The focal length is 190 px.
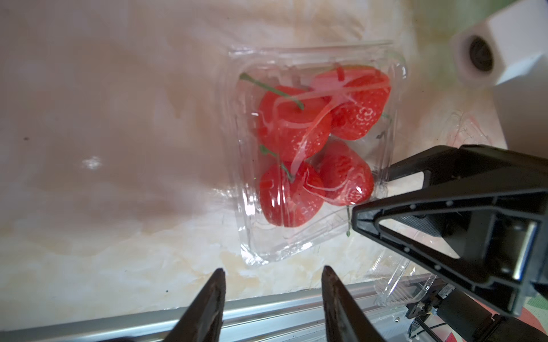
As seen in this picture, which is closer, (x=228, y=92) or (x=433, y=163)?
(x=228, y=92)

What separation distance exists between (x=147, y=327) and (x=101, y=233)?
0.079 m

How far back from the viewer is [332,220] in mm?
177

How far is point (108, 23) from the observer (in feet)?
0.256

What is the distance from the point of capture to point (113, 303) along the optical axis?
0.119m

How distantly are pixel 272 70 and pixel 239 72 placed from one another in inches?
0.77

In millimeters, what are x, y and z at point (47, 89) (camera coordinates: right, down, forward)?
(-90, -30, 77)

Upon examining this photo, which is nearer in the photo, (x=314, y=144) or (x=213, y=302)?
(x=213, y=302)

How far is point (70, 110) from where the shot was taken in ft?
0.270

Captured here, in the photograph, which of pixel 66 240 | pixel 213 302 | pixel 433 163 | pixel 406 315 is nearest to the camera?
pixel 213 302

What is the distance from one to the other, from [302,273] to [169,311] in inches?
4.50

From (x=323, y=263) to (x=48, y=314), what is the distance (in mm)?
197

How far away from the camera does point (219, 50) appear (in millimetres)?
97

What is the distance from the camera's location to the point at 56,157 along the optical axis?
0.280ft

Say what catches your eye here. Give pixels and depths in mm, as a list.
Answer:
- box (296, 246): 169 mm

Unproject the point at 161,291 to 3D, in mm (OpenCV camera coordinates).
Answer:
(-74, 78, 129)

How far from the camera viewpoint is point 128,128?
0.092 metres

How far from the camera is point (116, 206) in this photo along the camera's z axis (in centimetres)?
10.1
